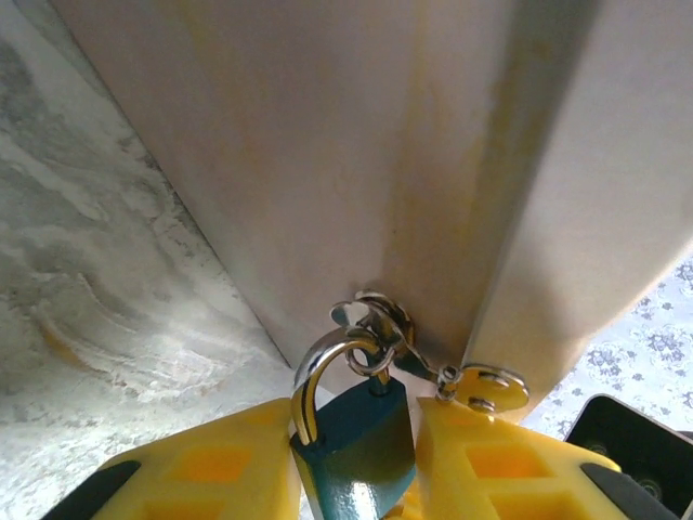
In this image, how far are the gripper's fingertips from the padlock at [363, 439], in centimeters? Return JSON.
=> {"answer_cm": 1.2}
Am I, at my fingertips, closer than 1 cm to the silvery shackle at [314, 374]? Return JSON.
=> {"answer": false}
